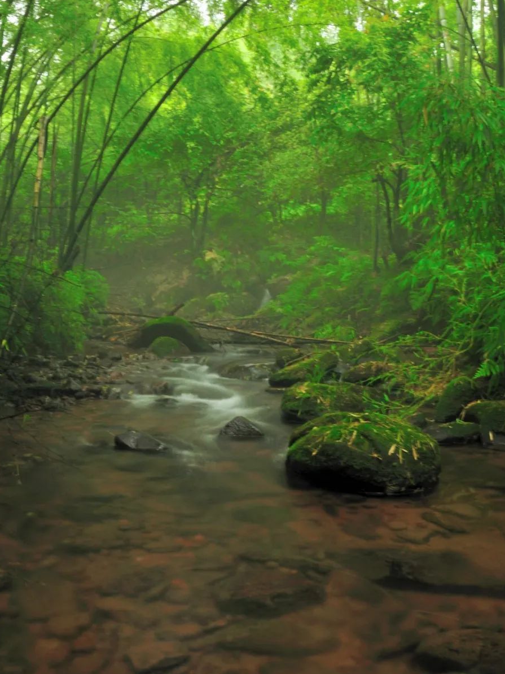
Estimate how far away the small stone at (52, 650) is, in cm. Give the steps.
Endpoints: (33, 650), (71, 650)
Real size ≈ 13.5 cm
Size in the image = 71 − 33 = 38 px
Focal length ≈ 590 px
Depth = focal length × real size / size in the image = 590 × 13.5 / 38 = 209.6 cm
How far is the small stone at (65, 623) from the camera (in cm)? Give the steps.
Endpoints: (45, 626), (90, 622)
Real size ≈ 17.2 cm
Size in the image = √((90 − 45)² + (626 − 622)²) = 45 px
Depth = focal length × real size / size in the image = 590 × 17.2 / 45 = 225.5 cm
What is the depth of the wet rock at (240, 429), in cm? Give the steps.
Endpoints: (218, 432), (264, 436)
Real size ≈ 38.3 cm
Size in the image = √((264 − 218)² + (436 − 432)²) = 46 px
Depth = focal length × real size / size in the image = 590 × 38.3 / 46 = 491.2 cm
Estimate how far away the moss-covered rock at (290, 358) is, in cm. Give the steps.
Endpoints: (273, 368), (302, 352)
Real size ≈ 44.3 cm
Size in the image = √((302 − 273)² + (368 − 352)²) = 33 px
Depth = focal length × real size / size in the image = 590 × 44.3 / 33 = 792.0 cm
